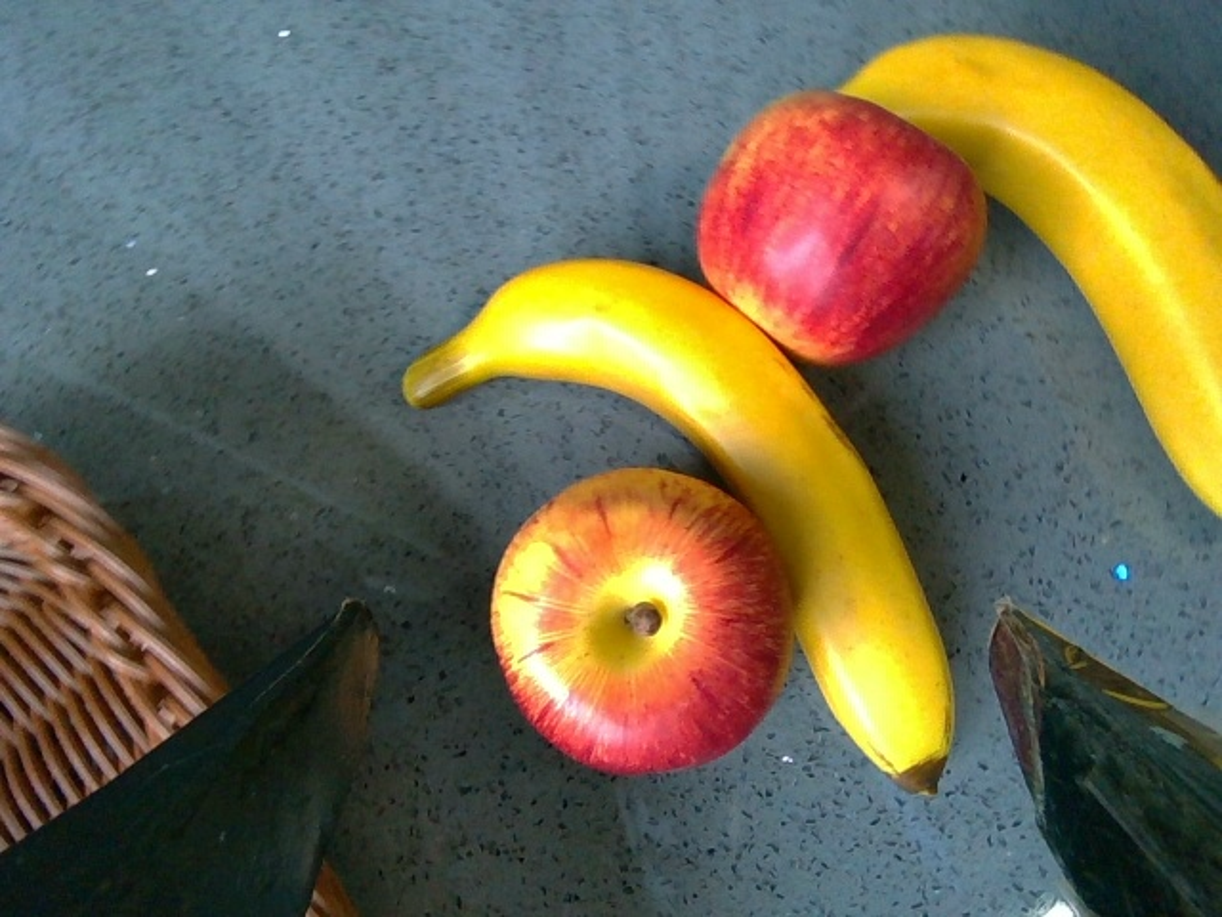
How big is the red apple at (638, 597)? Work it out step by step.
Actual size ≈ 7.0 cm
Opposite edges: (617, 470), (667, 769)
Size in the image = sqrt((667 - 617)^2 + (769 - 470)^2) = 303 px
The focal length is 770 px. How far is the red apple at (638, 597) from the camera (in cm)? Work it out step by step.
Distance from the camera = focal length * actual size / size in the image = 770 * 7.0 / 303 = 17.8 cm
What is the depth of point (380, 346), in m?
0.263
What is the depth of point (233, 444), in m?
0.258
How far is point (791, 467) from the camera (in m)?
0.203
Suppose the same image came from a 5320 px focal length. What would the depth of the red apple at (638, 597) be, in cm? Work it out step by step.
Distance from the camera = focal length * actual size / size in the image = 5320 * 7.0 / 303 = 122.9 cm
